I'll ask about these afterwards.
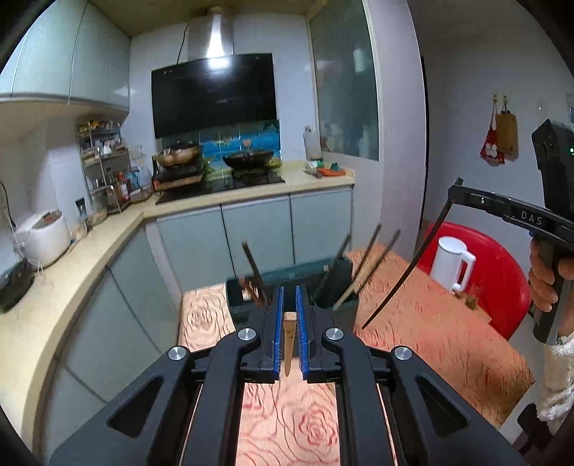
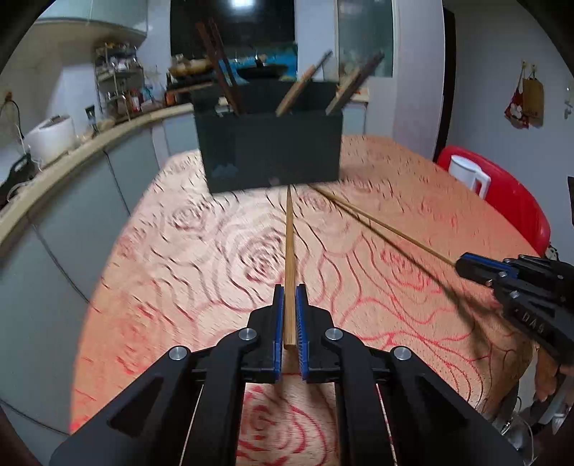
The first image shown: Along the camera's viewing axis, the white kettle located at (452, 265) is 69.1 cm out.
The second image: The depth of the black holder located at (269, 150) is 29.4 cm.
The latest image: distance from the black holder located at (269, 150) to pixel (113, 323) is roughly 28.7 cm
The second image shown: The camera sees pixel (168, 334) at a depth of 15.2 cm.
